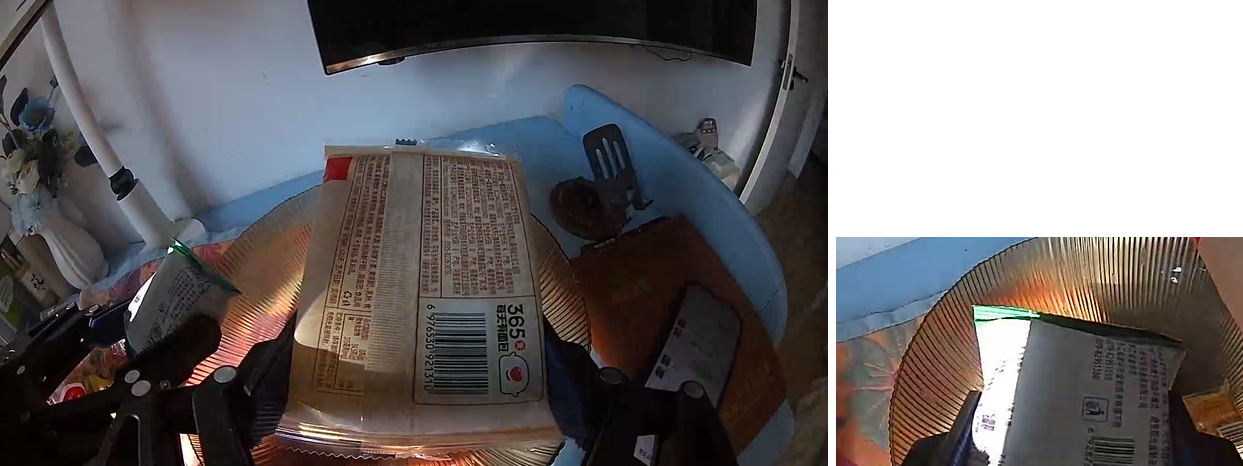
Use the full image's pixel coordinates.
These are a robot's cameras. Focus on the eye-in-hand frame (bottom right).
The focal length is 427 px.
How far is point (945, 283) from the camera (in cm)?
36.4
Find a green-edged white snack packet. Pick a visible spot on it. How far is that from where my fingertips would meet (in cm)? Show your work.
Where the fingertips would meet: at (1071, 407), depth: about 13.1 cm
Green-edged white snack packet: at (1079, 419), depth: about 10.0 cm
Ahead = object depth - fingertip depth = 10.0 - 13.1 = -3.1 cm
Right of the fingertips: about 0.2 cm
Down from the fingertips: about -0.5 cm
Distance = sqrt(ahead^2 + right^2 + down^2) = sqrt((-3.1)^2 + 0.2^2 + (-0.5)^2) = 3.1 cm
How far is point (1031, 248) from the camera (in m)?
0.27
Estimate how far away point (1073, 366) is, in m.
0.11
